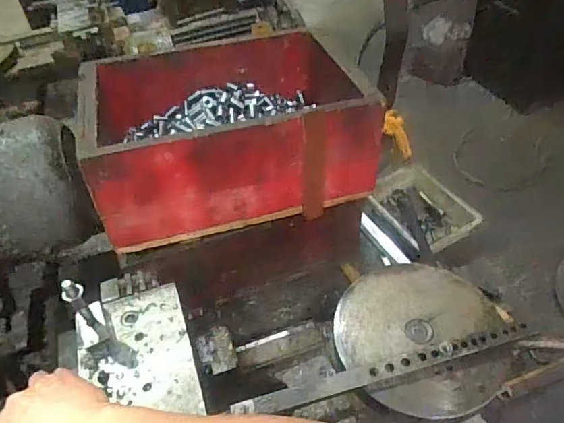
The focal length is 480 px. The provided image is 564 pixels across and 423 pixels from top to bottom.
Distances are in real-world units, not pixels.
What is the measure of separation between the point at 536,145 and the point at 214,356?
165.9 centimetres

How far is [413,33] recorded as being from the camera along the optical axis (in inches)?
93.62

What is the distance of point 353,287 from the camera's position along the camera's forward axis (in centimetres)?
60.4

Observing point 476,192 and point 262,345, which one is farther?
point 476,192

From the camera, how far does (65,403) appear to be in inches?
14.28

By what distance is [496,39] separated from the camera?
2028 mm

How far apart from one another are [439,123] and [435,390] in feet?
6.709

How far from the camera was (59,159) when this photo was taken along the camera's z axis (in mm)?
651

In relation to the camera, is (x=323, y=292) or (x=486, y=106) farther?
(x=486, y=106)

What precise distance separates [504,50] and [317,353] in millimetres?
1856

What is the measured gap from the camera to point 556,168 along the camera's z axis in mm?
1720

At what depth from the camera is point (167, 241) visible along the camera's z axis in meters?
0.622

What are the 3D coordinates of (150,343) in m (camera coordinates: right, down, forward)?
(-0.138, 0.138, 0.506)

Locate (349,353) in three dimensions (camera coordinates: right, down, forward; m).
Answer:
(0.075, 0.157, 0.533)

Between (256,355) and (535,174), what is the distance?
159.5 centimetres

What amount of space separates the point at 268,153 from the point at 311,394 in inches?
10.88

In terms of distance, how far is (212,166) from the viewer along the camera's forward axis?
0.566 m

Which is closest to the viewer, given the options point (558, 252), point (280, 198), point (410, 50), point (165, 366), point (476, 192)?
point (165, 366)

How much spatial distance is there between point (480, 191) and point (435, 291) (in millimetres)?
1586

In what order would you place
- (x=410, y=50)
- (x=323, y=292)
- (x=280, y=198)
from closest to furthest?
(x=280, y=198) < (x=323, y=292) < (x=410, y=50)

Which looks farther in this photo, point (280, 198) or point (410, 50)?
point (410, 50)

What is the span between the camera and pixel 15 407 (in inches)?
14.37

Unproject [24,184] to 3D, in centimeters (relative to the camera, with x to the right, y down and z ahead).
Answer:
(-33.0, -3.4, 62.0)
